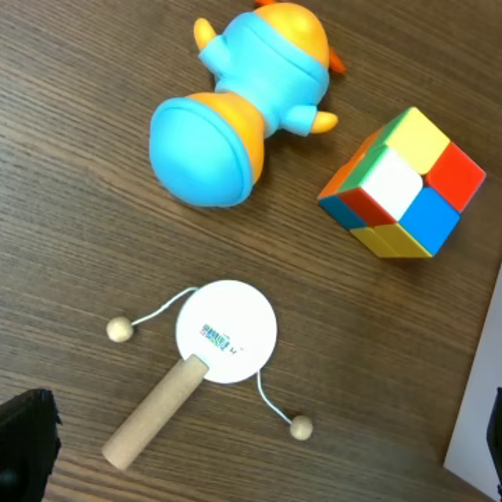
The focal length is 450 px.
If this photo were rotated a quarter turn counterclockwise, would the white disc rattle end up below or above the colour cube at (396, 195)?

below

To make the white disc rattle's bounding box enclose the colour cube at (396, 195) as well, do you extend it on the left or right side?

right

